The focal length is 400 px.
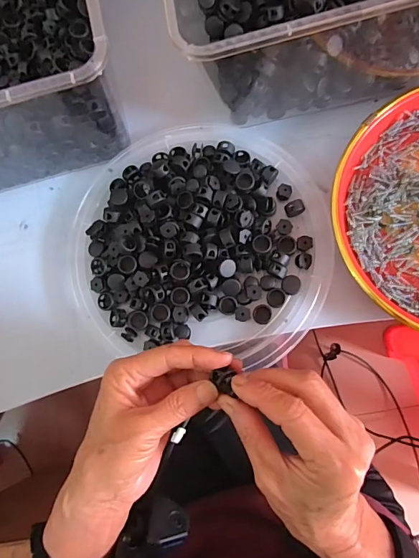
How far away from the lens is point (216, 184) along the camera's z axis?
36.3cm

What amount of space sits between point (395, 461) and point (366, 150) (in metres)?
0.86

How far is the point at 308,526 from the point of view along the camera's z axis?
237 millimetres

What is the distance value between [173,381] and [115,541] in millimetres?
114

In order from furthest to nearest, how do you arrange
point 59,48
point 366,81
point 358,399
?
point 358,399 → point 59,48 → point 366,81

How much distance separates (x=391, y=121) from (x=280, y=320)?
0.20m

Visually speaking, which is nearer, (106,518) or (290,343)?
(106,518)

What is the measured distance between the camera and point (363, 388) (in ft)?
3.24

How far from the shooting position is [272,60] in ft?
1.08

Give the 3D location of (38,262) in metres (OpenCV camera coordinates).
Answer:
(-0.167, -0.016, 0.392)

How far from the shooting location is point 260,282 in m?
0.35

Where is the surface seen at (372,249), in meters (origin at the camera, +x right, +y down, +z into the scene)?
(0.140, -0.026, 0.343)

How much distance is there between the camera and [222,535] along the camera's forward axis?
365mm

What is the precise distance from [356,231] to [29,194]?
0.32 metres

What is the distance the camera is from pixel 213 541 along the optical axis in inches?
14.21

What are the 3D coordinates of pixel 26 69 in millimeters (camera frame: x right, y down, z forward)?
(-171, -196, 374)

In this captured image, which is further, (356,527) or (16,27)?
(16,27)

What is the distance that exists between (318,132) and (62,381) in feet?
1.11

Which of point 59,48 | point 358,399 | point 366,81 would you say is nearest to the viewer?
point 366,81

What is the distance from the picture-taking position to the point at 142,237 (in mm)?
357

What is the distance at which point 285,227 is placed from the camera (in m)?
0.36

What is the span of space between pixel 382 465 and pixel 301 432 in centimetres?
90.0

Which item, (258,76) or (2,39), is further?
(2,39)
